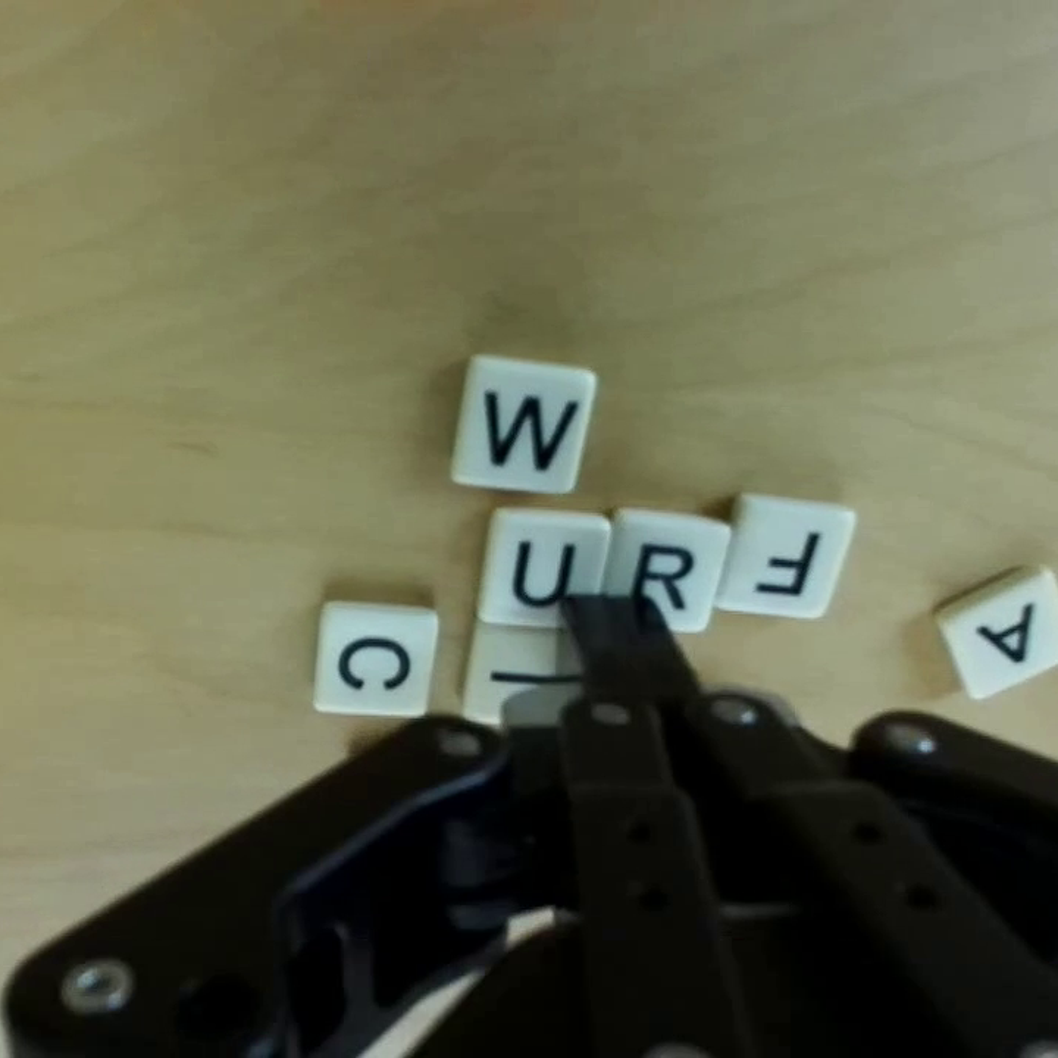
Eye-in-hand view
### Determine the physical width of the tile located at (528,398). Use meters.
Just about 0.019 meters.

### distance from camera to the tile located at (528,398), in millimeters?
About 153 millimeters from the camera.

